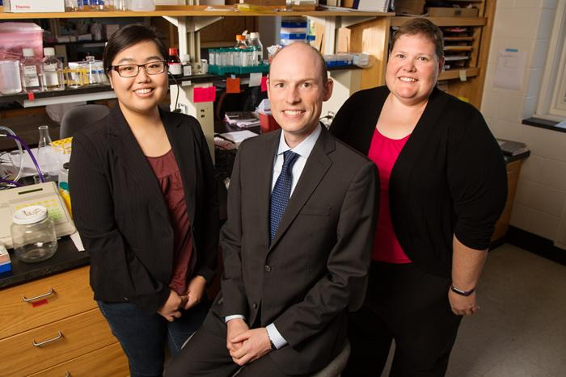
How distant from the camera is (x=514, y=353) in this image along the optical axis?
258 centimetres

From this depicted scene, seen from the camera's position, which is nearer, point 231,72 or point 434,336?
point 434,336

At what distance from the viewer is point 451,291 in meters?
1.65

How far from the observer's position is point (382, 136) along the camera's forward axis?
5.34 ft

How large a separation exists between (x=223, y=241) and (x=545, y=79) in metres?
2.83

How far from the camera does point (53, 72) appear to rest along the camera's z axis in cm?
188

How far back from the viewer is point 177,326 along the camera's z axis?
1696 mm

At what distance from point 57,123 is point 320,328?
13.5 feet

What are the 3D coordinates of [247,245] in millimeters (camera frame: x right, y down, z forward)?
(-108, 173, 1461)

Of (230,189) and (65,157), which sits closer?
(230,189)

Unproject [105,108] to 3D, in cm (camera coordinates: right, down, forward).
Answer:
(-115, -52, 313)

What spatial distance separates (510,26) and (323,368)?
9.38 ft

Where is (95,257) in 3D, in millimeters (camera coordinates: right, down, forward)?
(-586, 218, 1521)

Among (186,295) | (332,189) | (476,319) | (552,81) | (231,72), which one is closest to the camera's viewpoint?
(332,189)

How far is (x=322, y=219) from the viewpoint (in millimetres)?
1350

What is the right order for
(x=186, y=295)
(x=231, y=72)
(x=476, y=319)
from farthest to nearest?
1. (x=476, y=319)
2. (x=231, y=72)
3. (x=186, y=295)

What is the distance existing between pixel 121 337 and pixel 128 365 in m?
0.52

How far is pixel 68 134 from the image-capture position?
9.78ft

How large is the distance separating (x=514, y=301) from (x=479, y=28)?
6.09 feet

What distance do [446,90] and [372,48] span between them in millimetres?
949

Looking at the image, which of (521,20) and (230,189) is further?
(521,20)

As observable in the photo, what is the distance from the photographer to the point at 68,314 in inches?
72.7

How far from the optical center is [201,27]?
2.20 m
